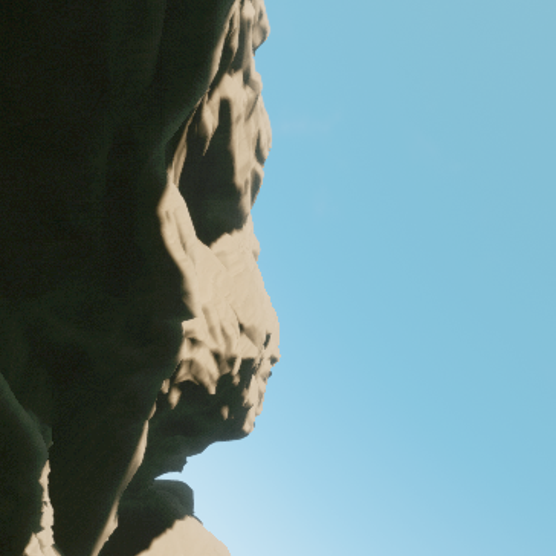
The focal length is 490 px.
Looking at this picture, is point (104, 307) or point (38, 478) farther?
point (104, 307)

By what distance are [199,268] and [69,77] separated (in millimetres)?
25797

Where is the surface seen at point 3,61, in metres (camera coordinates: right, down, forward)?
(-9.15, -7.04, 16.31)

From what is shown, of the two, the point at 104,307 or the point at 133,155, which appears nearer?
the point at 133,155

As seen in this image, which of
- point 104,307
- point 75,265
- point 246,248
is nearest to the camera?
point 75,265

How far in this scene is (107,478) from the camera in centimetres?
3076

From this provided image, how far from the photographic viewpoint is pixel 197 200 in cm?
4916

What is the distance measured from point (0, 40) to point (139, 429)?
24.5 metres

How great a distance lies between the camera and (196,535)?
44.2 m

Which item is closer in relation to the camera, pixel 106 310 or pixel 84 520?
pixel 106 310

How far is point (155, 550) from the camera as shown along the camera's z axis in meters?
39.1

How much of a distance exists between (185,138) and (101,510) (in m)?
28.6

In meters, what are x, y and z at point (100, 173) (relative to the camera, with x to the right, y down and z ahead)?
(-7.42, -4.18, 20.10)

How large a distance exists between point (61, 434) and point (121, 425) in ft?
14.9

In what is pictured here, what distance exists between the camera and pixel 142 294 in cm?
2720

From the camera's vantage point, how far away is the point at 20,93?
1741cm

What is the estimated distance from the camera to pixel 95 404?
1111 inches

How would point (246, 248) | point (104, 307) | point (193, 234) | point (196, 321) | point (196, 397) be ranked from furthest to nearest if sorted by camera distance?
1. point (246, 248)
2. point (196, 397)
3. point (196, 321)
4. point (193, 234)
5. point (104, 307)

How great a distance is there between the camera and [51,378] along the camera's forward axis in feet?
79.4

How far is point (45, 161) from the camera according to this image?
18.6 meters

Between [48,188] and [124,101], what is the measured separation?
16.4ft

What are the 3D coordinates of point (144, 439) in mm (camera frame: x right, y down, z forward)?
(-9601, 11514, 33019)

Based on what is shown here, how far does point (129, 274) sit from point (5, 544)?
13758 mm
